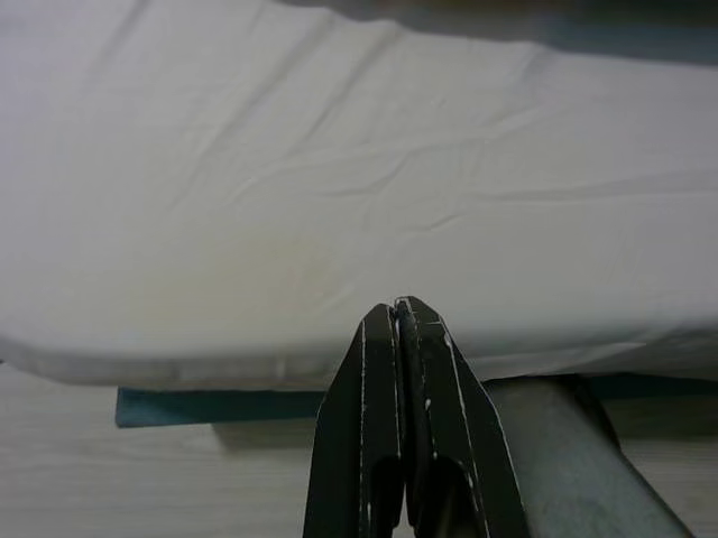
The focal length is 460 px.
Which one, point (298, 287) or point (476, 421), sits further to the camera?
point (298, 287)

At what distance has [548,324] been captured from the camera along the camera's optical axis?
223mm

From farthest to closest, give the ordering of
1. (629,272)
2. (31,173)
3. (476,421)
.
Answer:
(31,173), (629,272), (476,421)

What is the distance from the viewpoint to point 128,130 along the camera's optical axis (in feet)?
0.853

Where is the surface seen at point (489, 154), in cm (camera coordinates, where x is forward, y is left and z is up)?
(24.0, -6.6, 6.1)

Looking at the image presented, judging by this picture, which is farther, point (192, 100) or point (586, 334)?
point (192, 100)

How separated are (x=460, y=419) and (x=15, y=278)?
263 mm

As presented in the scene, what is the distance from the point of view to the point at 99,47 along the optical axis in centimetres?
27.7

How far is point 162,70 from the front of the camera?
0.270 metres

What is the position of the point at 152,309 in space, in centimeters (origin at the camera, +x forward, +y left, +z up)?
(23.4, 11.0, -2.1)

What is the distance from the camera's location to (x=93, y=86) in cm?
26.9

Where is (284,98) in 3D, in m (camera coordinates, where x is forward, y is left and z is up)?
(0.259, 0.046, 0.098)

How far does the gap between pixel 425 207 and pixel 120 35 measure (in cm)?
22.0

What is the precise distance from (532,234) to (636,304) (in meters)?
0.059

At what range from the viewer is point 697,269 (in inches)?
8.61

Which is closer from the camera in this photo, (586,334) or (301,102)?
(586,334)

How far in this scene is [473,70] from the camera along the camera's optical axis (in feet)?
0.823

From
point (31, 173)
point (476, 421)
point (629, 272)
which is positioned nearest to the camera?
point (476, 421)

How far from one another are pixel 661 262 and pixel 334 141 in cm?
17.7

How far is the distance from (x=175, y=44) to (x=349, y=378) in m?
0.275

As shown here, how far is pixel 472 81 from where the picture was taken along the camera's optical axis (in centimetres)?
25.0

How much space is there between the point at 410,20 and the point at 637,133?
13.8 centimetres

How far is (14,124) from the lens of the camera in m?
0.265
